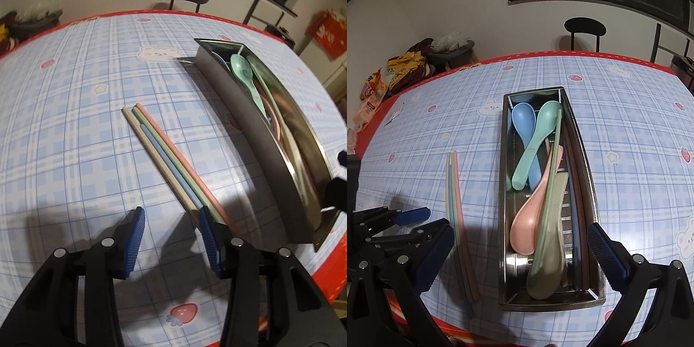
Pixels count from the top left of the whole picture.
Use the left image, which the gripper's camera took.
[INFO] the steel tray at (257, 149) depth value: 15.9cm.
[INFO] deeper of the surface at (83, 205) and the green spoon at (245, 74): The green spoon at (245, 74).
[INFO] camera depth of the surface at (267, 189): 15.7cm.
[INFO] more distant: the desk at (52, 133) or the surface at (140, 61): The surface at (140, 61).
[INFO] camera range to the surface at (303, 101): 24.1cm.
